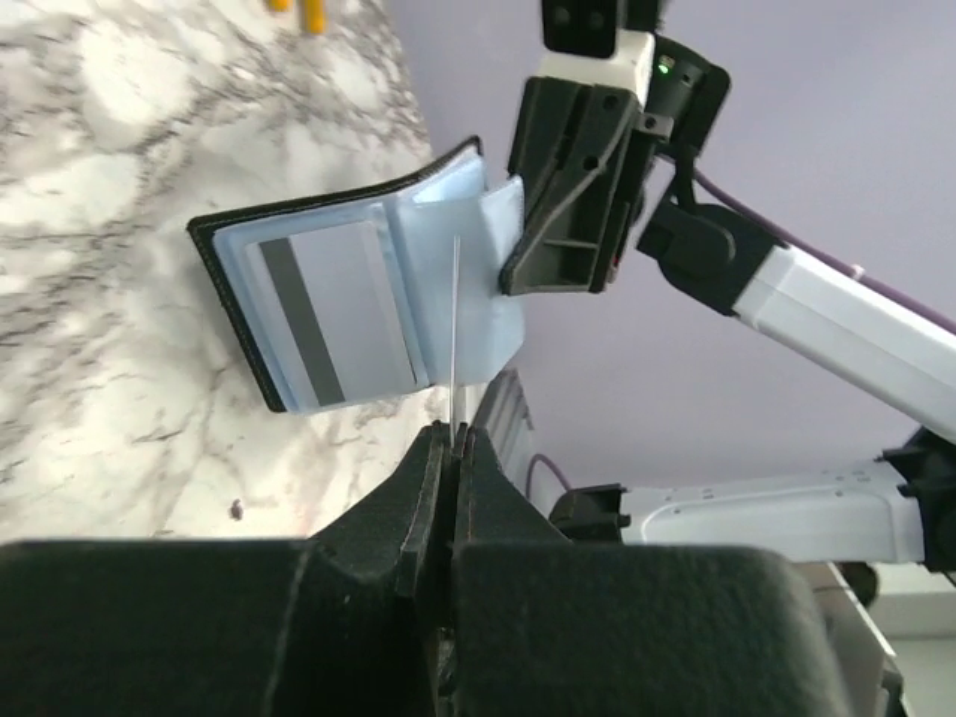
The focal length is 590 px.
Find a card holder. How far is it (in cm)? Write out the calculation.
Position in the image: (333, 283)
Edges: (234, 330), (510, 250)
Size in pixels = √((510 − 234)² + (330 − 250)²) = 287 px
Real size ≈ 12.9 cm
Distance = focal length × real size ÷ size in pixels = 590 × 12.9 ÷ 287 = 26.5 cm
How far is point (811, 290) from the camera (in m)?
0.361
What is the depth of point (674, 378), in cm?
71.7
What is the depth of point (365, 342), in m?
0.265
